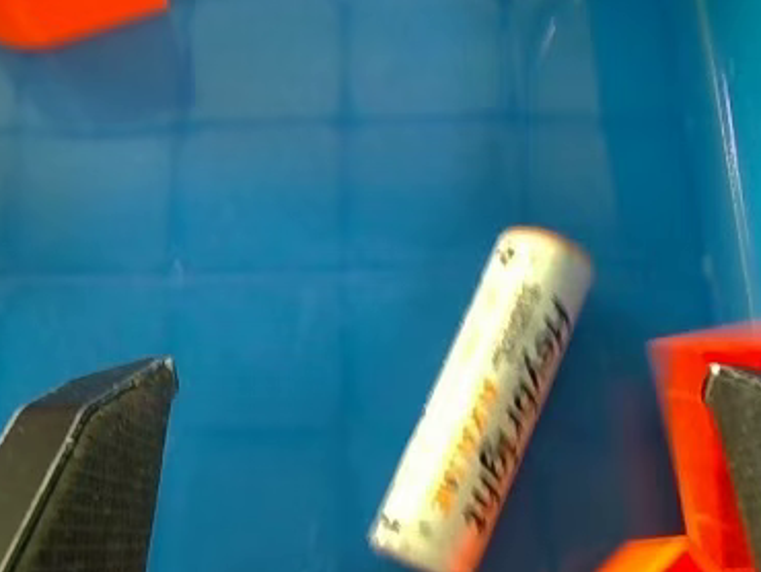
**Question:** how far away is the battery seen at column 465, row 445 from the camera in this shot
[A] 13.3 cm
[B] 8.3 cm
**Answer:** [A]

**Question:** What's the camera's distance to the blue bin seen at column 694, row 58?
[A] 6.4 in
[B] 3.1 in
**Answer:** [A]

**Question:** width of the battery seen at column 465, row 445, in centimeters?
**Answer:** 1.8 cm

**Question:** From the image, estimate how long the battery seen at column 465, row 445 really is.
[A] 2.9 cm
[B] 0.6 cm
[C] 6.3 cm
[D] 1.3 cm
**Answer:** [C]

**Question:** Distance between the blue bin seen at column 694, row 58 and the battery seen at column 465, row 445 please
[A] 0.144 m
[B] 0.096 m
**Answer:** [B]

